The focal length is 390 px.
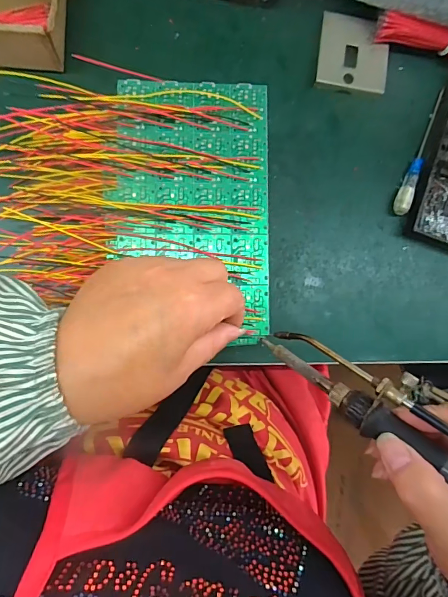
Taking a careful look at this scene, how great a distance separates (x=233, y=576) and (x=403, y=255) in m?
0.285

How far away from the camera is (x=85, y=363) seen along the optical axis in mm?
174

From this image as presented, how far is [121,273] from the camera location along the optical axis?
0.198 metres

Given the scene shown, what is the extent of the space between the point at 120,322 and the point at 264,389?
0.288m

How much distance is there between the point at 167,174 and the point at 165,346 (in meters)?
0.135

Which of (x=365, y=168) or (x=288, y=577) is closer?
(x=288, y=577)

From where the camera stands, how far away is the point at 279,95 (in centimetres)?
34.3

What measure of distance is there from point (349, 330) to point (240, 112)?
20.0 centimetres

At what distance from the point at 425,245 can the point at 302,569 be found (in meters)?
0.280

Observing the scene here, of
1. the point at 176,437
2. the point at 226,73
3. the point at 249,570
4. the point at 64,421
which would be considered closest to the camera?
the point at 64,421

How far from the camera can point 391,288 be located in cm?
34.8

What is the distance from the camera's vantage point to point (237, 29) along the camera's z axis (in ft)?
1.132

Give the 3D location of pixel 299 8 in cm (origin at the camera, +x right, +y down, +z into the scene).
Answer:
(6.9, -26.3, 35.2)

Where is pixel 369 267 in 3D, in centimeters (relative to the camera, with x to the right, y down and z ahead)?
(13.0, -2.8, 34.6)

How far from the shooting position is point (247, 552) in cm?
20.4

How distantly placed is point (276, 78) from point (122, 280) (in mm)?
257

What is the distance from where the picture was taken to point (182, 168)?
0.862 feet

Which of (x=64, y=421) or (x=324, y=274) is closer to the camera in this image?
(x=64, y=421)

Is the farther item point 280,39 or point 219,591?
point 280,39

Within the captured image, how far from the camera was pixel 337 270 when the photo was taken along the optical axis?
0.343 metres

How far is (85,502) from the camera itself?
0.191 meters

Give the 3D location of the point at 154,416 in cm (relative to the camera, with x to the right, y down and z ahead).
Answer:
(-5.6, 9.5, 30.8)

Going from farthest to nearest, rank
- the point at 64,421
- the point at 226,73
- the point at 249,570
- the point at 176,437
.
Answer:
the point at 226,73 > the point at 176,437 > the point at 249,570 > the point at 64,421
